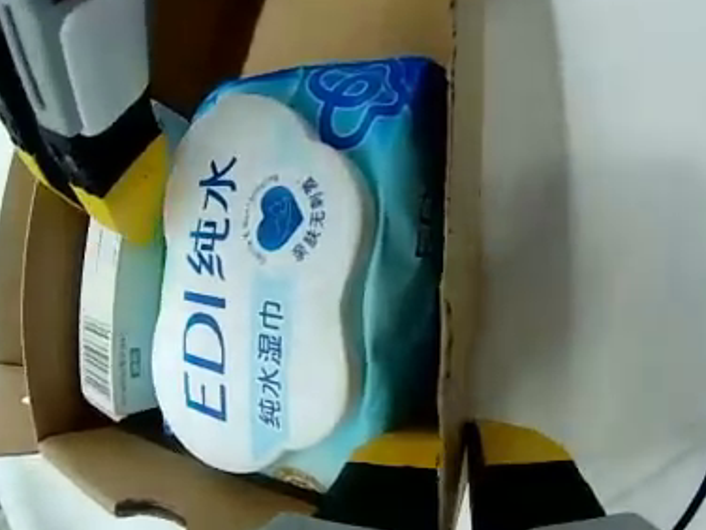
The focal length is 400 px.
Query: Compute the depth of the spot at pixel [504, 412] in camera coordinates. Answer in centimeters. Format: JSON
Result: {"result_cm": 12.9}
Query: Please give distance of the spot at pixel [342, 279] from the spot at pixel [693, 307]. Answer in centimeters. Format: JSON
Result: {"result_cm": 12.3}
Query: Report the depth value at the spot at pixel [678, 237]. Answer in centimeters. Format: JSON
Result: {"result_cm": 10.7}
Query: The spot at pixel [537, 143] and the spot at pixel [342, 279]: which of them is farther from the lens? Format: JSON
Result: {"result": "spot at pixel [537, 143]"}
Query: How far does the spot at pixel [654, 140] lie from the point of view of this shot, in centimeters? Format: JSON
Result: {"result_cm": 11.2}
